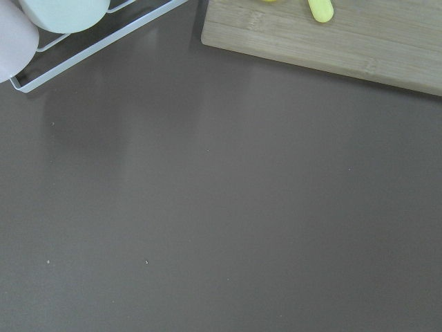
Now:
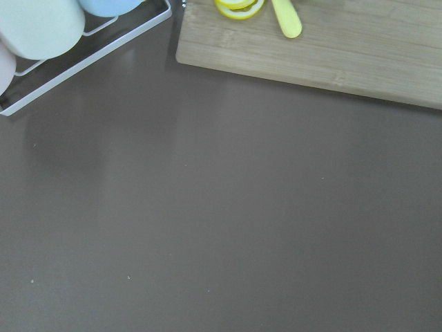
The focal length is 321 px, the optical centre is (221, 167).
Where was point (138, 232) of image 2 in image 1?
[156, 216]
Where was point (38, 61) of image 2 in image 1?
[61, 36]
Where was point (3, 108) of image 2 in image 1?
[21, 84]
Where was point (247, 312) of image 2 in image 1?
[264, 302]
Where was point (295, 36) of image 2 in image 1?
[326, 20]
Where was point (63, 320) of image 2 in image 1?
[79, 302]
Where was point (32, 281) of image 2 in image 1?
[48, 261]
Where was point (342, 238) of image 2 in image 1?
[364, 231]
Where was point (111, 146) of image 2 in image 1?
[131, 129]
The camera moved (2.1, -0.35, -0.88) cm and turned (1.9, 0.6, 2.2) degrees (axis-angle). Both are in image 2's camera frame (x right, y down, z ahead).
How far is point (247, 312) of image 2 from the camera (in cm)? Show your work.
In image 1: (264, 302)
Lens distortion: small
Without the rotation = (264, 302) rotated by (-1.9, -0.6, -2.2) degrees = (267, 313)
Shift in x = 267 - 247 = 20 px
Pixels from centre = 267 - 221 = 46 px
Depth = (focal length * move right - pixels from centre * move ahead) / shift = (321 * 2.1 - 46 * (-0.88)) / 20 = (674.1 - (-40.48)) / 20 = 714.58 / 20 = 35.7 cm
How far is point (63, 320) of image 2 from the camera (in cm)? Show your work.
In image 1: (79, 302)
Lens distortion: small
Without the rotation = (79, 302) rotated by (-1.9, -0.6, -2.2) degrees = (78, 321)
Shift in x = 78 - 63 = 15 px
Pixels from centre = 78 - 221 = -143 px
Depth = (focal length * move right - pixels from centre * move ahead) / shift = (321 * 2.1 - (-143) * (-0.88)) / 15 = (674.1 - 125.84) / 15 = 548.26 / 15 = 36.6 cm
